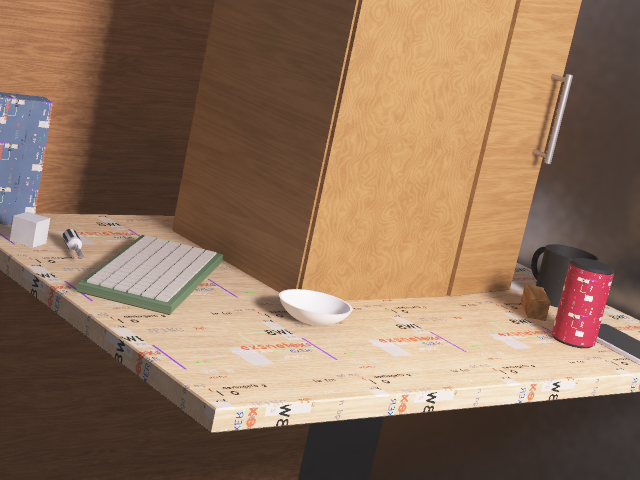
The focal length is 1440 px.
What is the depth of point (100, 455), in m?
2.737
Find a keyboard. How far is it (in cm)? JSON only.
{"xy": [151, 274], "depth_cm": 199.0}
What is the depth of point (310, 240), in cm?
204.1
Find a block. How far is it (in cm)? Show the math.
Location: (29, 229)
Opposite edges: (12, 227), (47, 232)
Apparent span = √((47 - 12)² + (232 - 227)²) = 35 px
True span ≈ 4.9 cm
Distance from the camera = focal length × true span / apparent span = 1440 × 4.9 / 35 = 201.6 cm
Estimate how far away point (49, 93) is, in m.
2.427
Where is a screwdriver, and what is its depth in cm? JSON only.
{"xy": [73, 242], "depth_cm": 206.7}
